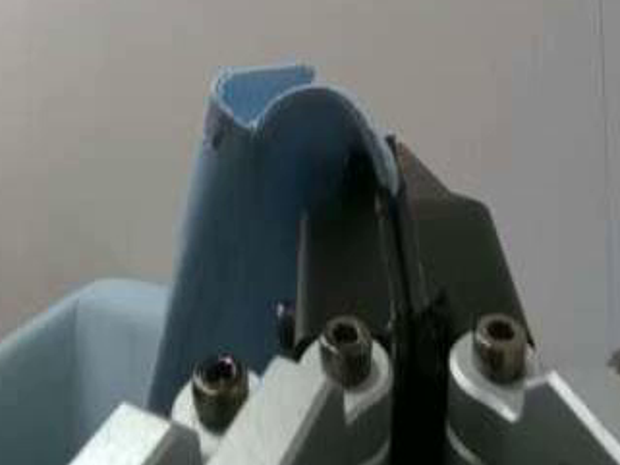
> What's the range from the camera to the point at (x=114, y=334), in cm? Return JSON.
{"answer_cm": 132.2}
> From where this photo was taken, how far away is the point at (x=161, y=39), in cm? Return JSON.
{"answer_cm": 127.9}
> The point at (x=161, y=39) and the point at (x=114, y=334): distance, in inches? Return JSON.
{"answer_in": 18.5}
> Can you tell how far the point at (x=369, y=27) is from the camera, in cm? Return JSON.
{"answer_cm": 85.0}
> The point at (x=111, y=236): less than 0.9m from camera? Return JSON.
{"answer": false}
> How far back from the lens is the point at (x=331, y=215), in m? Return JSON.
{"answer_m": 0.135}
